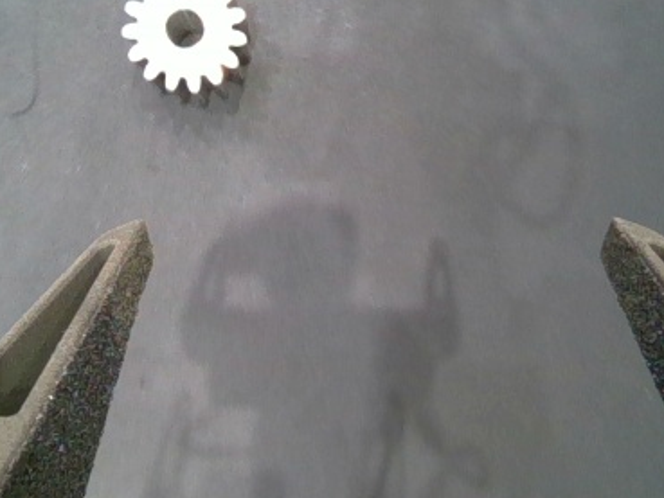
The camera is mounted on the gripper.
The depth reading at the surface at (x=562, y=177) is 28.6 centimetres.
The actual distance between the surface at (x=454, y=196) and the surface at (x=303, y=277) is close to 8.2 centimetres.
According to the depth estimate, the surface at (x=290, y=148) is 27.5 centimetres from the camera.
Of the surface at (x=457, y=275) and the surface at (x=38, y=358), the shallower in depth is the surface at (x=38, y=358).
